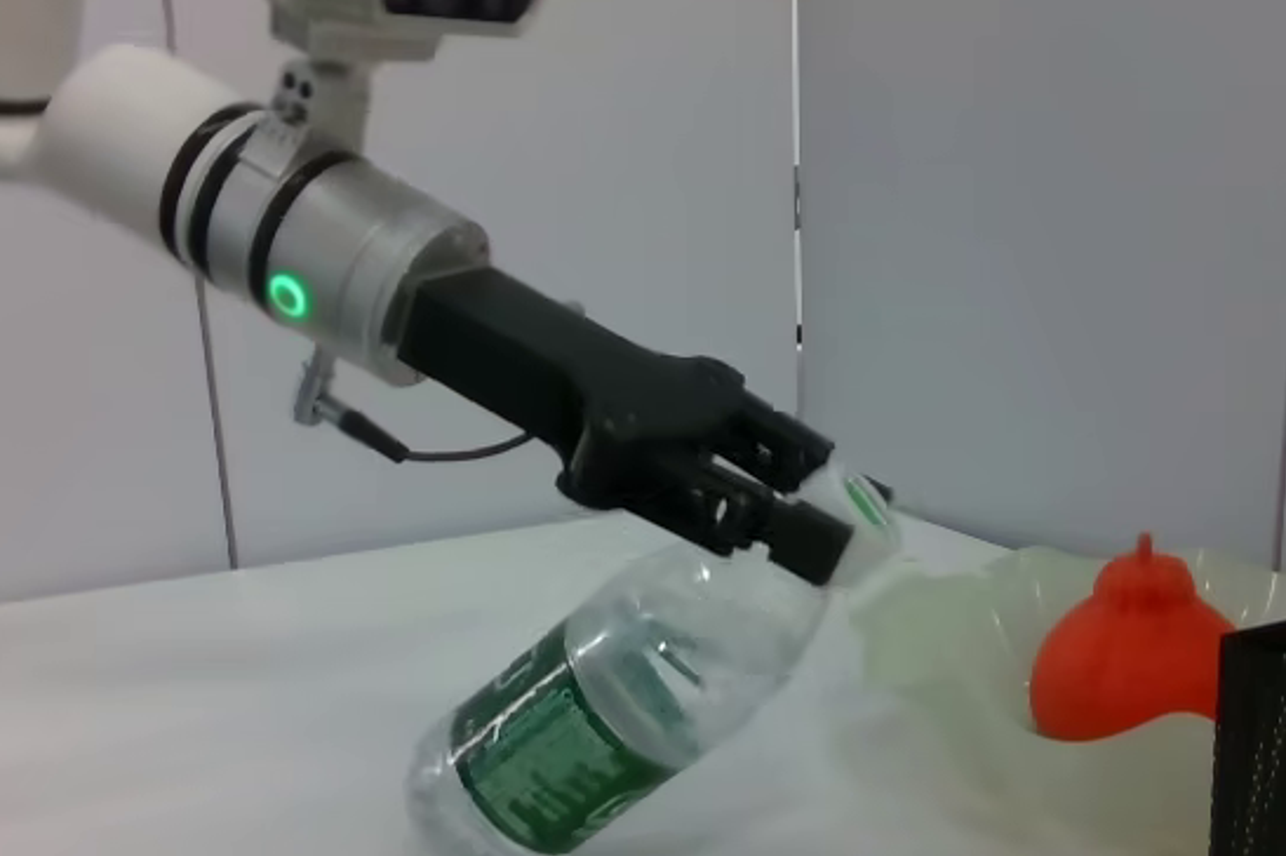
### how wide the bottle near (685, 643) is? Give it in millimetres.
59

### The fruit plate near (950, 640) and the bottle near (685, 643): which one is nearer to the camera?
bottle

